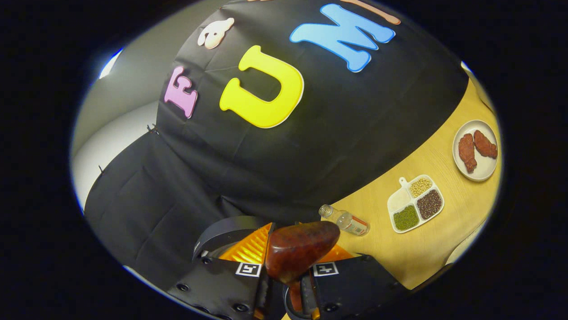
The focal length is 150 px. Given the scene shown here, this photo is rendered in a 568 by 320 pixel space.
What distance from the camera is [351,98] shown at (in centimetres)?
39.4

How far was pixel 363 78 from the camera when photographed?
1.118ft

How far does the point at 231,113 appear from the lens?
1.777 feet

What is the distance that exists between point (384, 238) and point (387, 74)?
580 millimetres

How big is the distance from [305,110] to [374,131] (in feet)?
0.849

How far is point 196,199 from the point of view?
74.9 centimetres

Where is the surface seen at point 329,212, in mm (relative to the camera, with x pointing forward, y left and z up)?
(358, -126, -164)

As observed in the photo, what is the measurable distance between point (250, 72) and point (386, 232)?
2.456 ft

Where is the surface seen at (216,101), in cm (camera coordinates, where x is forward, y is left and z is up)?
(53.0, 29.1, 28.7)

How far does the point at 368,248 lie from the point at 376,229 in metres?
0.072

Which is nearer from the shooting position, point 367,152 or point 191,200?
point 367,152

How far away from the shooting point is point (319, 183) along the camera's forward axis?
1.999ft

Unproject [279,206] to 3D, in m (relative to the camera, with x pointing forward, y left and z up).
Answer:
(0.708, 0.022, -0.274)

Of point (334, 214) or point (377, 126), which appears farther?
point (377, 126)

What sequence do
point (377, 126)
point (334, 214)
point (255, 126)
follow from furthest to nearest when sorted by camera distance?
point (255, 126) → point (377, 126) → point (334, 214)

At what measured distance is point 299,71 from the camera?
0.392 m

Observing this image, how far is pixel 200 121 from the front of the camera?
60.8cm

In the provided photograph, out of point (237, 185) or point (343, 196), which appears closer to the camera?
point (343, 196)

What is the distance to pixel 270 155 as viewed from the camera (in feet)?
1.944

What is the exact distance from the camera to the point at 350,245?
0.371 metres

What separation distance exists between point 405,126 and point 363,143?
0.631 feet

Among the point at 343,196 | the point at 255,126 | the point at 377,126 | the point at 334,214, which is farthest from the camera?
the point at 343,196

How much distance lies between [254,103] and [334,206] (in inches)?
24.70
